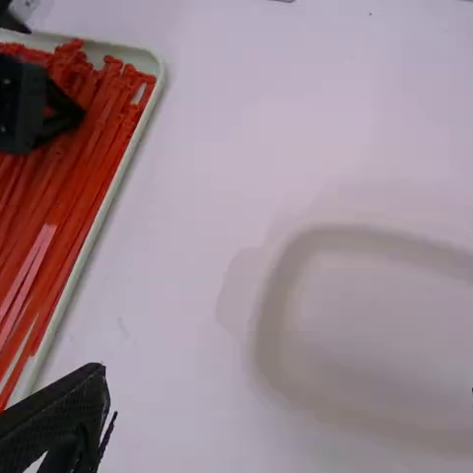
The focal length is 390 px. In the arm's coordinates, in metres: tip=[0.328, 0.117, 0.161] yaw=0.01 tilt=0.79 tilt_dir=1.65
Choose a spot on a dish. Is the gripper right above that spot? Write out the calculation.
Dish: pixel (399, 326)
Where the gripper would land: (316, 376)
Offset right in the image ≈ 0.062 m
Offset up in the image ≈ 0.034 m
Image right, in the arm's axes = (cos(yaw), sin(yaw)) = (cos(0.01), sin(0.01)) = (1.000, 0.010)
Image up, in the arm's axes = (-sin(yaw), cos(yaw)) = (-0.010, 1.000)
Move = offset right × image right + offset up × image up = 0.062 × (1.000, 0.010) + 0.034 × (-0.010, 1.000) = (0.062, 0.035) m
Goal = tip + move = (0.328, 0.117) + (0.062, 0.035) = (0.390, 0.152) m
Length of the move = √(0.062² + 0.035²) = 0.071 m
Lined up (within 0.02 m)? 0.071 ≥ 0.02, so no
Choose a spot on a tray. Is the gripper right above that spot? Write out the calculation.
Tray: pixel (124, 163)
Where the gripper would land: (316, 376)
Offset right in the image ≈ -0.162 m
Offset up in the image ≈ 0.178 m
Image right, in the arm's axes = (cos(yaw), sin(yaw)) = (cos(0.01), sin(0.01)) = (1.000, 0.010)
Image up, in the arm's axes = (-sin(yaw), cos(yaw)) = (-0.010, 1.000)
Move = offset right × image right + offset up × image up = -0.162 × (1.000, 0.010) + 0.178 × (-0.010, 1.000) = (-0.164, 0.176) m
Goal = tip + move = (0.328, 0.117) + (-0.164, 0.176) = (0.164, 0.293) m
Length of the move = √((-0.164)² + 0.176²) = 0.241 m
Lined up (within 0.02 m)? 0.241 ≥ 0.02, so no
